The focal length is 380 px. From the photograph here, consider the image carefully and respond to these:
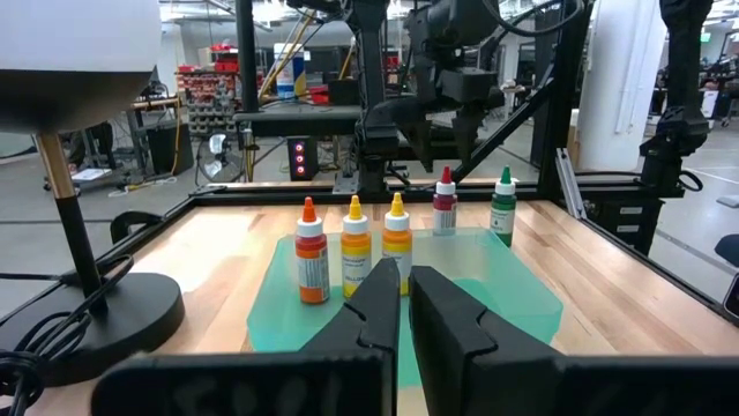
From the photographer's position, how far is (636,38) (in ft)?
10.439

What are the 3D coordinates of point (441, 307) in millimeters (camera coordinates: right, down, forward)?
(14, 19, 76)

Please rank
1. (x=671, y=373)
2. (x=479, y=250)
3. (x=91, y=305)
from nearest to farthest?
1. (x=671, y=373)
2. (x=91, y=305)
3. (x=479, y=250)

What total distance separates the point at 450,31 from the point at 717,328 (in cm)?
44.3

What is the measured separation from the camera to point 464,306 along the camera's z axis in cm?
7.6

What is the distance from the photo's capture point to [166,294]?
1.409 ft

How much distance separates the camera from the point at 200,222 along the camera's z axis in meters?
0.700

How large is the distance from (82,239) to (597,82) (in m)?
4.159

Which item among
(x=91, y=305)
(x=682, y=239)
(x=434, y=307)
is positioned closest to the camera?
(x=434, y=307)

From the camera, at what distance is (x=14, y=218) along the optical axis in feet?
10.098

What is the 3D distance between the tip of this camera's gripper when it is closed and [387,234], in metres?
0.331

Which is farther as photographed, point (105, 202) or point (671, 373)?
point (105, 202)

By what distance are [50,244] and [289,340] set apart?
327.8 cm

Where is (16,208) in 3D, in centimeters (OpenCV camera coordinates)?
(-315.9, -2.9, 328.3)

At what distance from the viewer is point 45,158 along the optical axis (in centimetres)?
32.5

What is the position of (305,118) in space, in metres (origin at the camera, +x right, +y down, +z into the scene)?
(-0.192, -0.266, 1.065)

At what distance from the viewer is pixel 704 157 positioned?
156.46 inches

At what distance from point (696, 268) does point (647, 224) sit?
67.82 inches

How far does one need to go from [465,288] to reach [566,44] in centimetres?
56.1

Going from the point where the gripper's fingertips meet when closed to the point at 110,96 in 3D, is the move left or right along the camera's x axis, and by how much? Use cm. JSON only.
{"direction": "left", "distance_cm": 24.1}

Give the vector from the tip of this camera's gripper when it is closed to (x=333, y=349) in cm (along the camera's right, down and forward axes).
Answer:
(-1.6, 0.2, -5.1)

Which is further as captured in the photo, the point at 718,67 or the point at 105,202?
the point at 718,67

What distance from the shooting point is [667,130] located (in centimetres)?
77.7

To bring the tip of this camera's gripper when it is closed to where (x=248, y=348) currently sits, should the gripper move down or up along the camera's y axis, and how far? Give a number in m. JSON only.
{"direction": "down", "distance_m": 0.126}

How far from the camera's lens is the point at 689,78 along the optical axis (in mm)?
731

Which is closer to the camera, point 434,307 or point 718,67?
point 434,307

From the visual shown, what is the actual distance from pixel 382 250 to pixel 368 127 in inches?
12.00
